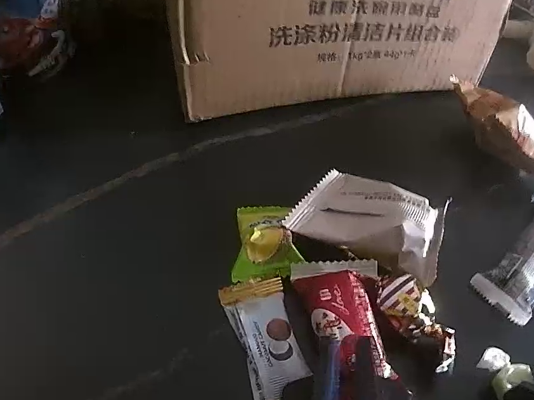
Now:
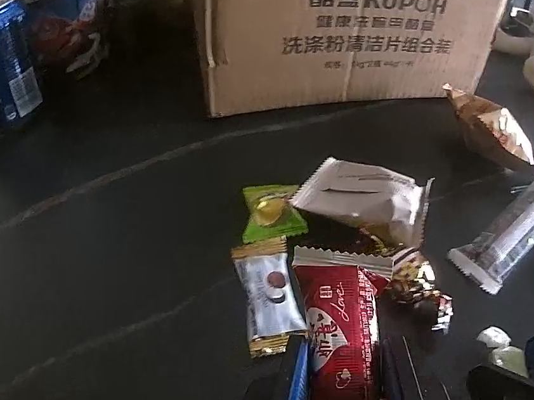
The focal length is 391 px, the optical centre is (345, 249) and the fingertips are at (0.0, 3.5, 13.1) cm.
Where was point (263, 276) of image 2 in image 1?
[262, 327]
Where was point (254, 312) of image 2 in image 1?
[257, 373]
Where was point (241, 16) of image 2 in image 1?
[220, 4]
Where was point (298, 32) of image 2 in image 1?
[287, 21]
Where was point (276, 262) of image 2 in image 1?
[274, 305]
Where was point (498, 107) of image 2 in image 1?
[514, 104]
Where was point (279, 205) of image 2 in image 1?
[276, 236]
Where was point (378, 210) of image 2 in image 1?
[387, 238]
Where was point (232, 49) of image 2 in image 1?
[211, 43]
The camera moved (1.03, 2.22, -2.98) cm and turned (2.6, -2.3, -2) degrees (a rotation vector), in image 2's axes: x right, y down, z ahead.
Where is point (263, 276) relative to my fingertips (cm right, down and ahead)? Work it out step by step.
In image 1: (262, 327)
Lens distortion: small
Without the rotation = (262, 327) rotated by (-2.6, 2.3, 2) degrees = (275, 342)
Parallax in y = 342 - 276 = 66 px
Pixels from centre = 342 - 249 = 93 px
Depth = (focal length · move down - pixels from centre · move ahead) / parallax = (391 · 2.22 - 93 · (-2.98)) / 66 = (868.02 - (-277.14)) / 66 = 1145.16 / 66 = 17.4 cm
Right of the camera = (x - centre x) · depth / focal length = (263 - 345) · 17.4 / 391 = -3.6 cm
Down from the camera = (y - centre y) · depth / focal length = (276 - 249) · 17.4 / 391 = 1.2 cm
Offset = (right, down, depth) - fingertips = (-3.6, 1.2, 17.4) - (0.0, 3.5, 13.1) = (-3.6, -2.3, 4.3) cm
Between the fingers? no
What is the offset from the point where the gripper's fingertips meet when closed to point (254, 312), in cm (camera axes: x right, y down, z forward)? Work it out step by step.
In image 1: (257, 373)
Lens distortion: small
Without the rotation = (257, 373) rotated by (-2.6, 2.3, 2) degrees = (268, 389)
Parallax in y = 389 - 312 = 77 px
Pixels from centre = 389 - 249 = 140 px
Depth = (focal length · move down - pixels from centre · move ahead) / parallax = (391 · 2.22 - 140 · (-2.98)) / 77 = (868.02 - (-417.2)) / 77 = 1285.22 / 77 = 16.7 cm
Right of the camera ≈ -4.0 cm
Down from the camera ≈ 2.8 cm
Offset = (right, down, depth) - fingertips = (-4.0, 2.8, 16.7) - (0.0, 3.5, 13.1) = (-4.0, -0.7, 3.6) cm
Between the fingers? no
